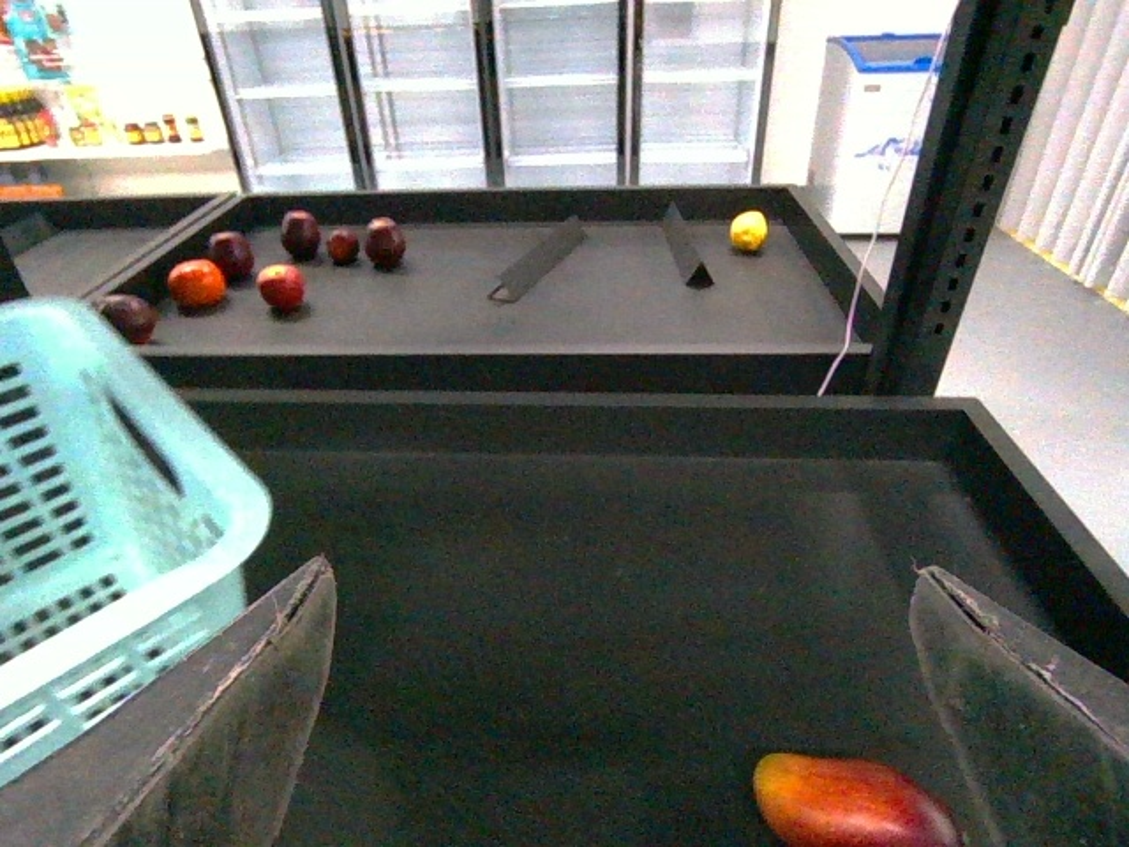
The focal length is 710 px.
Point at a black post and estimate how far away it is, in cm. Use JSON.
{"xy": [934, 194], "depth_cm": 70.6}
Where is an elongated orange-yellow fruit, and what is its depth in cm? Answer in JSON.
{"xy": [852, 800], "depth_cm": 42.8}
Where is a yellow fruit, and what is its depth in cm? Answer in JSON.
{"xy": [752, 228], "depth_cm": 132.6}
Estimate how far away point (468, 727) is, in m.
0.524
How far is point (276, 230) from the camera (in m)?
1.542
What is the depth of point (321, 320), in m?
1.130
